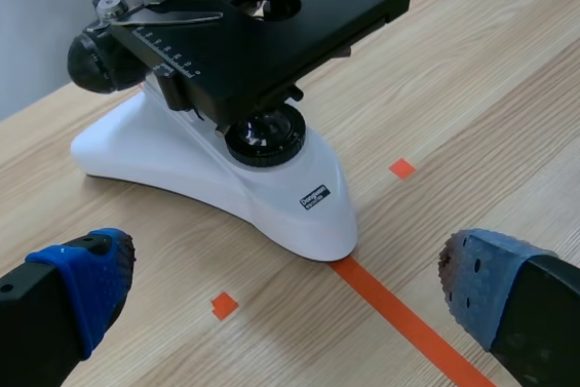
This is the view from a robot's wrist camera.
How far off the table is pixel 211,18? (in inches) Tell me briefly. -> It's 7.4 inches up.
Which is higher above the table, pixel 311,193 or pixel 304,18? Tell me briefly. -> Pixel 304,18 is higher.
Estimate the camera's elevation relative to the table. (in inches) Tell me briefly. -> It's 12.2 inches up.
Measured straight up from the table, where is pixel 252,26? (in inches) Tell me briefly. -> Its height is 7.3 inches.
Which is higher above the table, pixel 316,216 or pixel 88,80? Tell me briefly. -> Pixel 88,80 is higher.
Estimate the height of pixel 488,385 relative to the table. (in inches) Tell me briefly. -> Its height is 0.0 inches.
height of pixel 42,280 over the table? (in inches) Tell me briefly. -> Its height is 9.5 inches.
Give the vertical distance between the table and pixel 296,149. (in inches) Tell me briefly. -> Its height is 3.1 inches.
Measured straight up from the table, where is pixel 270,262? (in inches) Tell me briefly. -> It's 0.0 inches up.
